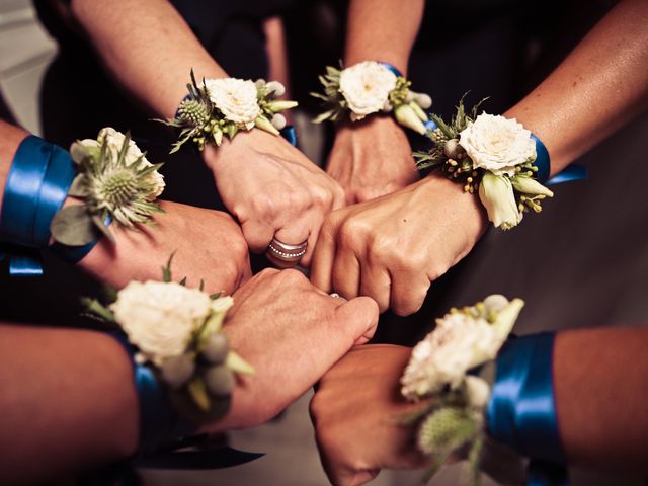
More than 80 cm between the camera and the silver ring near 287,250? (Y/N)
N
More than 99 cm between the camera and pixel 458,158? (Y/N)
N
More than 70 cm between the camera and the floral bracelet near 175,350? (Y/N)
N
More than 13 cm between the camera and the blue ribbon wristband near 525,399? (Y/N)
Y
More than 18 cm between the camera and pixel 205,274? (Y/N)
Y
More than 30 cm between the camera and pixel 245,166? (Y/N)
Y
